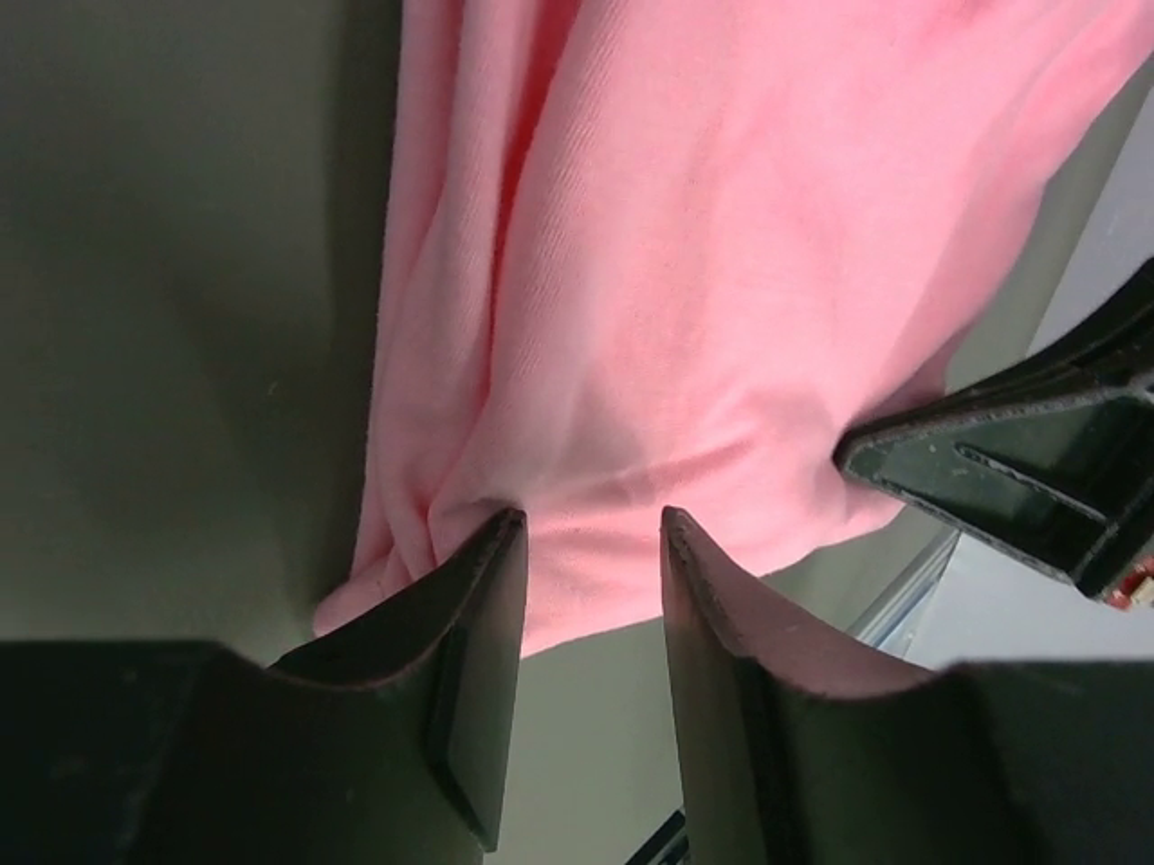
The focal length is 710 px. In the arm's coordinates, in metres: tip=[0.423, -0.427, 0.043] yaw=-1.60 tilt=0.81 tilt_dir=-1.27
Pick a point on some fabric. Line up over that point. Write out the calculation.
Fabric: pixel (698, 233)
Where the gripper would land: (575, 513)
Error right in the image ~ 0.032 m
Error up in the image ~ 0.054 m
Image right, in the arm's axes = (cos(yaw), sin(yaw)) = (cos(-1.60), sin(-1.60)) = (-0.029, -1.000)
Image up, in the arm's axes = (-sin(yaw), cos(yaw)) = (1.000, -0.029)
Move = error right * image right + error up * image up = 0.032 * (-0.029, -1.000) + 0.054 * (1.000, -0.029) = (0.053, -0.034) m
Target = tip + move = (0.423, -0.427) + (0.053, -0.034) = (0.476, -0.461) m
Distance to move = sqrt(0.053**2 + (-0.034)**2) = 0.063 m
Lined up to begin with (within 0.02 m)? 0.063 >= 0.02, so no
